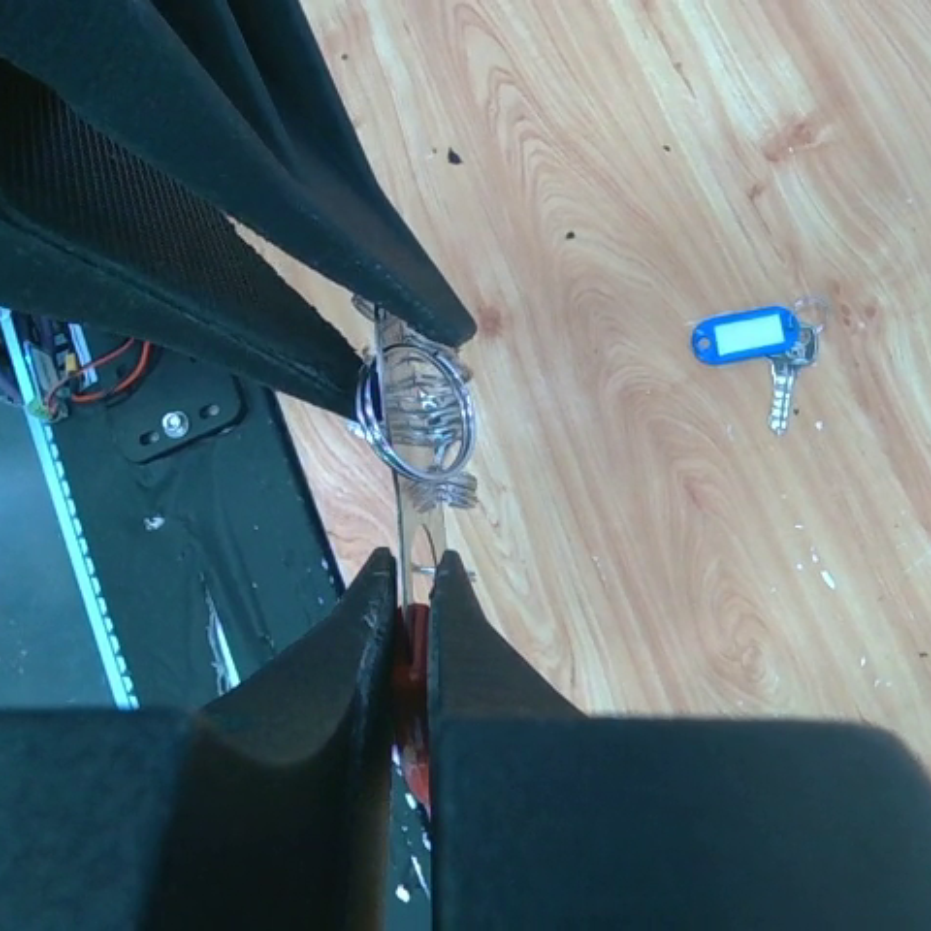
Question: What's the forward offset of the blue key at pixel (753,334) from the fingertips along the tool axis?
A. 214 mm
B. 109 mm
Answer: A

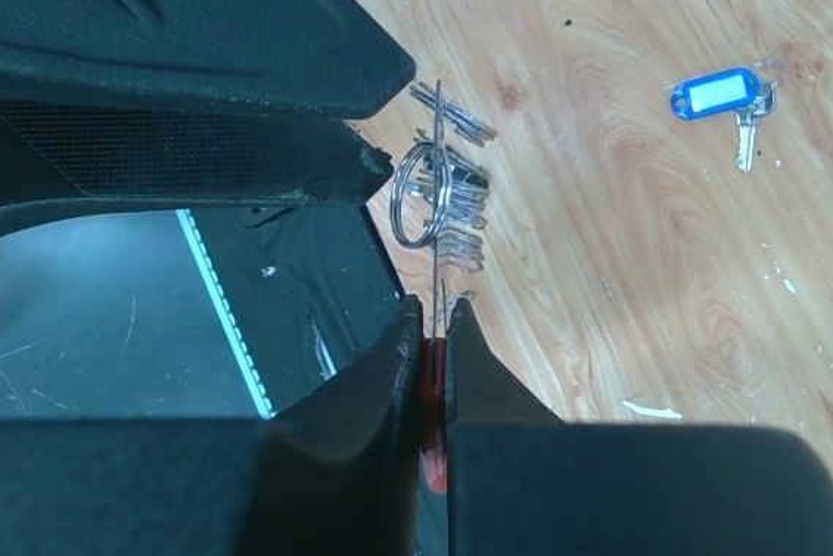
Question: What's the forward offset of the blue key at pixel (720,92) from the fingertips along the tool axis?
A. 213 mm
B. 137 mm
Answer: A

